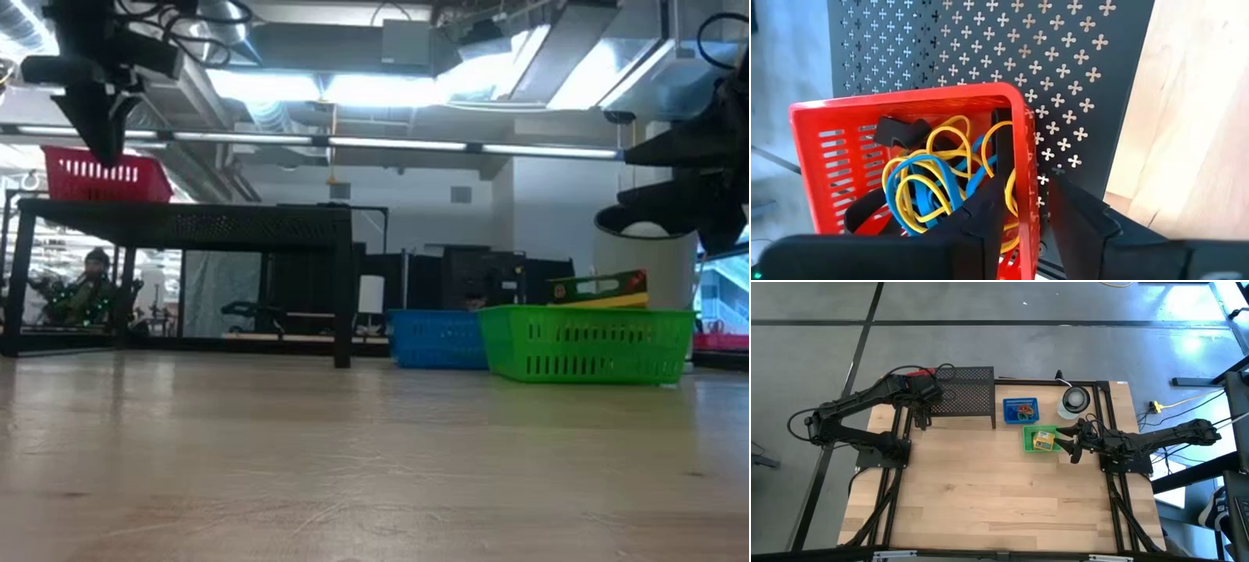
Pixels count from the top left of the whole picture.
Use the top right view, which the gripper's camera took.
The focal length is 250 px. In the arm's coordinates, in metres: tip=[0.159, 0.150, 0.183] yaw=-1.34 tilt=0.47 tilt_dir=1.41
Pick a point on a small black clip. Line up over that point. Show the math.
Small black clip: pixel (902, 133)
Spot straight below the gripper: (1025, 186)
Error right in the image ≈ -0.088 m
Error up in the image ≈ 0.015 m
Image right, in the arm's axes = (cos(yaw), sin(yaw)) = (cos(-1.34), sin(-1.34)) = (0.229, -0.973)
Image up, in the arm's axes = (-sin(yaw), cos(yaw)) = (0.973, 0.229)
Move = error right * image right + error up * image up = -0.088 * (0.229, -0.973) + 0.015 * (0.973, 0.229) = (-0.006, 0.089) m
Target = tip + move = (0.159, 0.150) + (-0.006, 0.089) = (0.153, 0.239) m
Length of the move = sqrt((-0.006)^2 + 0.089^2) = 0.089 m
Lined up already (within 0.02 m)? 0.089 >= 0.02, so no
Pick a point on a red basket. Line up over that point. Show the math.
Red basket: pixel (911, 168)
Spot straight below the gripper: (1025, 186)
Error right in the image ≈ -0.070 m
Error up in the image ≈ -0.002 m
Image right, in the arm's axes = (cos(yaw), sin(yaw)) = (cos(-1.34), sin(-1.34)) = (0.229, -0.973)
Image up, in the arm's axes = (-sin(yaw), cos(yaw)) = (0.973, 0.229)
Move = error right * image right + error up * image up = -0.070 * (0.229, -0.973) + (-0.002) * (0.973, 0.229) = (-0.018, 0.068) m
Target = tip + move = (0.159, 0.150) + (-0.018, 0.068) = (0.141, 0.218) m
Length of the move = sqrt((-0.018)^2 + 0.068^2) = 0.070 m
Lined up already (within 0.02 m)? 0.070 >= 0.02, so no
